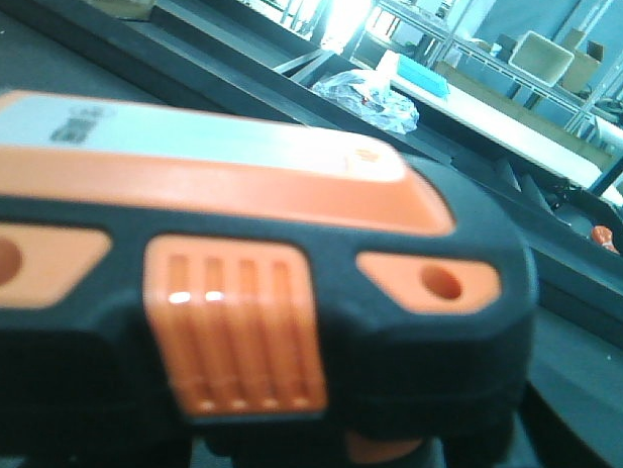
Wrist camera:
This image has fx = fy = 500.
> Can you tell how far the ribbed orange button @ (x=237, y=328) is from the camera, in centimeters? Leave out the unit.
6.0
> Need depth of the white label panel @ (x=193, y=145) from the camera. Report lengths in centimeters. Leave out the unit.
8.0
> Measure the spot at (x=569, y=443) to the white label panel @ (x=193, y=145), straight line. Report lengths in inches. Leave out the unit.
3.1
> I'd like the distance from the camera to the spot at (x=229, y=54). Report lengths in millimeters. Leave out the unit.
970
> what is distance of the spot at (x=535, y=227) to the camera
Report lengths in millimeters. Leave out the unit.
999
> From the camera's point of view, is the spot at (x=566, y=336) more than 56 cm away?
Yes
